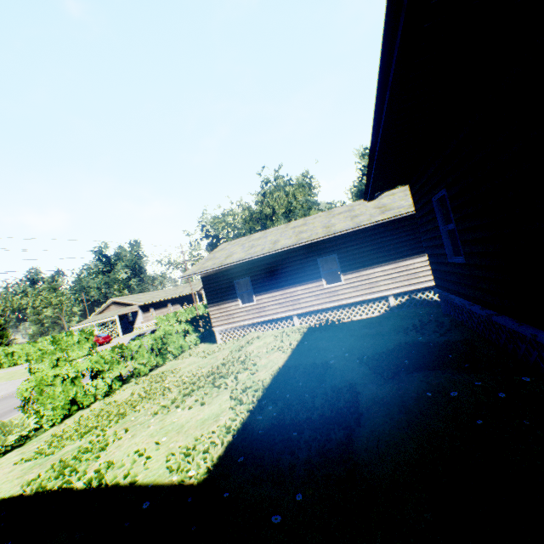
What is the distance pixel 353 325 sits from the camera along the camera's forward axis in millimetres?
9781

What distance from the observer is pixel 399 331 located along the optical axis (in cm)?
773

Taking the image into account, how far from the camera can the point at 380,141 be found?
445 cm

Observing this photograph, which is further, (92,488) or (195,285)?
(195,285)

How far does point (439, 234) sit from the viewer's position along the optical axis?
6.72 meters

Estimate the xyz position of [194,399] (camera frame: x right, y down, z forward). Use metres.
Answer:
(-1.87, 3.07, 6.52)

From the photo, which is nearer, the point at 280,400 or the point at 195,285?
the point at 280,400

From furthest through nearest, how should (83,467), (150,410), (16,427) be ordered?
(16,427)
(150,410)
(83,467)

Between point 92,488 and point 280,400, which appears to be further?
point 280,400

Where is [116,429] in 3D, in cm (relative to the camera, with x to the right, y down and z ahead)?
(-392, 396, 683)

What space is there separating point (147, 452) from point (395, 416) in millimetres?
4138

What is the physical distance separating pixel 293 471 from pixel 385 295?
1167 centimetres

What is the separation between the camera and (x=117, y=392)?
11781 mm

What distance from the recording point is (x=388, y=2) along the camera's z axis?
2.09 metres

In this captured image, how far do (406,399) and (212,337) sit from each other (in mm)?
17493

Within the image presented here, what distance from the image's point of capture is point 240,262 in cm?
1440

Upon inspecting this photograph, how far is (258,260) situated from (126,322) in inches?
1672

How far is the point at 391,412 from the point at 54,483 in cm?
580

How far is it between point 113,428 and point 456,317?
9.58 metres

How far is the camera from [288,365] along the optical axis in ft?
23.0

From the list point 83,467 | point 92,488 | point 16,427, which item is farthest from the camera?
point 16,427

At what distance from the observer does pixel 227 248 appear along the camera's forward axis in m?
18.9

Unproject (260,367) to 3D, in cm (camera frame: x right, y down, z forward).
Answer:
(-32, 268, 764)
